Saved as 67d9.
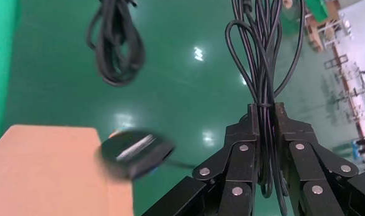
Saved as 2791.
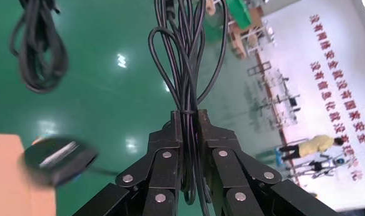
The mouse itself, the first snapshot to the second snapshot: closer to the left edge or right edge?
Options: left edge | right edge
left edge
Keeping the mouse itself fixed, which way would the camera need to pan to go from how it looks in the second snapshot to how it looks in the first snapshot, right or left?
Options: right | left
left
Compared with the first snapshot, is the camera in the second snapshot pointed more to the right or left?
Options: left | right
right
